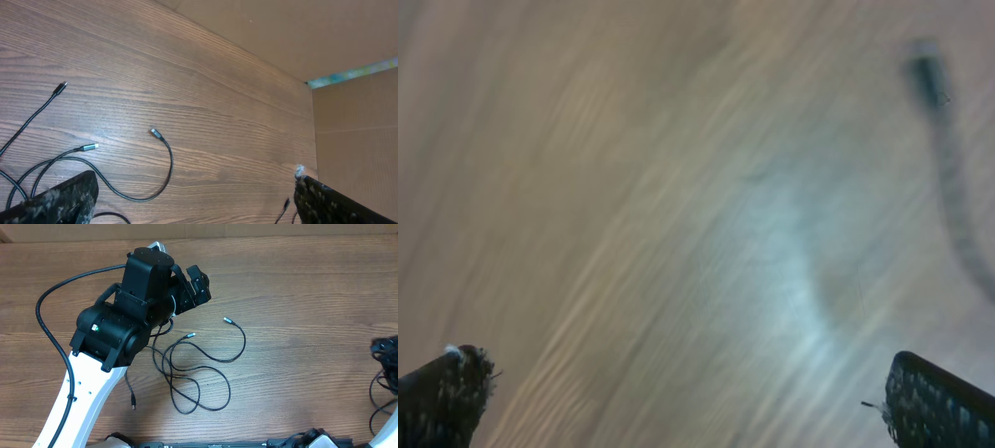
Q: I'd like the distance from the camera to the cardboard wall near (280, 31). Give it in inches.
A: 24.1 inches
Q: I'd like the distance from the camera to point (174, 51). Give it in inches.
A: 21.5 inches
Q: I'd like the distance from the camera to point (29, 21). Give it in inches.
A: 14.7 inches
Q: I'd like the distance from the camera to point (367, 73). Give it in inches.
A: 30.7 inches
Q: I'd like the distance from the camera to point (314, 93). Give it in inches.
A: 37.1 inches
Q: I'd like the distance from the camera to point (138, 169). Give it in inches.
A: 17.2 inches
